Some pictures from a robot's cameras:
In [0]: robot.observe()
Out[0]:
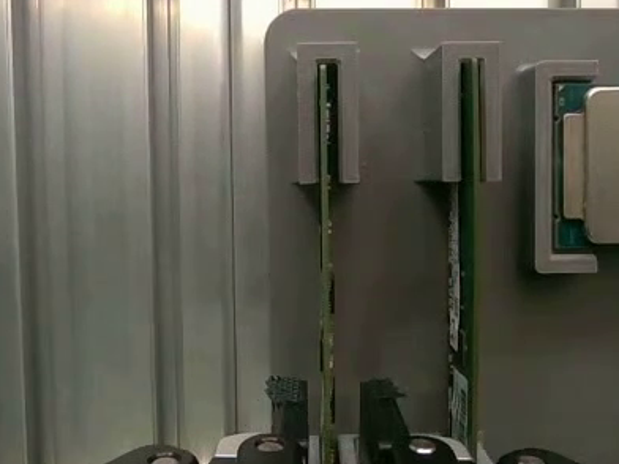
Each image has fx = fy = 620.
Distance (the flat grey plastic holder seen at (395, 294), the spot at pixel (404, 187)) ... 3.1 cm.
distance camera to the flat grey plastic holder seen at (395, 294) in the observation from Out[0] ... 18.2 cm.
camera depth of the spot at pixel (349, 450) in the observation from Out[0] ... 17.6 cm.
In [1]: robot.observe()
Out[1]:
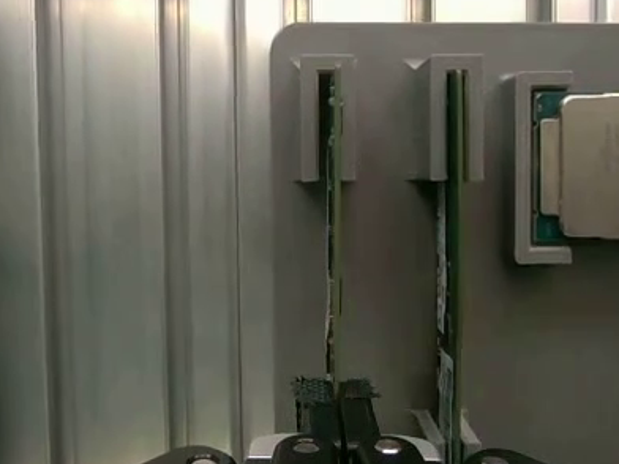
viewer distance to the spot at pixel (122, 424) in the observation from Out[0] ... 19.3 cm.
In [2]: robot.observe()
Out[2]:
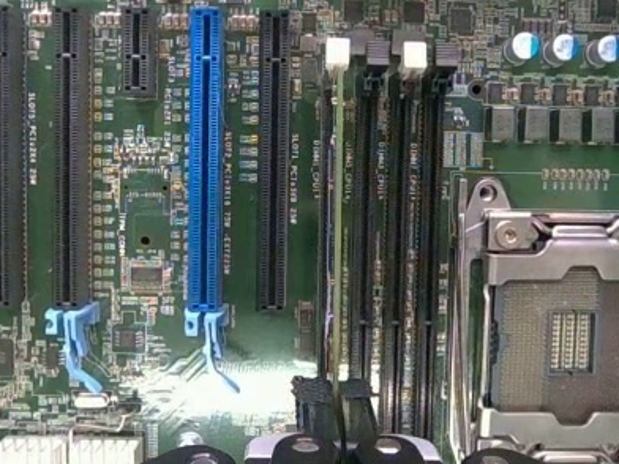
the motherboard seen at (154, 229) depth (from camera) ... 19.4 cm.
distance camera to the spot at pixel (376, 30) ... 19.0 cm.
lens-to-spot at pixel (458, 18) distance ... 19.1 cm.
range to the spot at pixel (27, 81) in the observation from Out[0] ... 18.4 cm.
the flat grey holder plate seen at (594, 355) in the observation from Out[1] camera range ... 20.3 cm.
